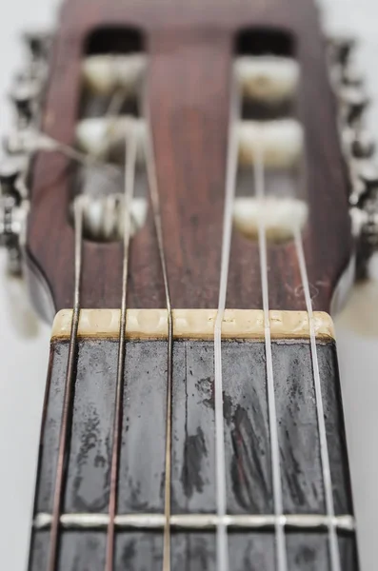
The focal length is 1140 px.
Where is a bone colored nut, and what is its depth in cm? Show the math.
Position in the image: (192, 324)
Opposite edges: (53, 324), (331, 324)
Apparent span = 331 - 53 = 278 px
Actual span ≈ 5.2 cm
Distance = focal length · actual span / apparent span = 1140 · 5.2 / 278 = 21.3 cm
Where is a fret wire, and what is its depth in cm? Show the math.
Position in the image: (196, 521)
Opposite edges: (33, 521), (353, 521)
Apparent span = 353 - 33 = 320 px
Actual span ≈ 5.4 cm
Distance = focal length · actual span / apparent span = 1140 · 5.4 / 320 = 19.2 cm
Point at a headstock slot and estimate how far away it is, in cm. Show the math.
Position in the image: (268, 133)
Opposite edges: (267, 29), (272, 240)
Apparent span = √((272 - 267)² + (240 - 29)²) = 211 px
Actual span ≈ 4.8 cm
Distance = focal length · actual span / apparent span = 1140 · 4.8 / 211 = 25.9 cm
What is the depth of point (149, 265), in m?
0.225
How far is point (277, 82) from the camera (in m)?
0.273
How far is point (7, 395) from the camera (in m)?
0.240
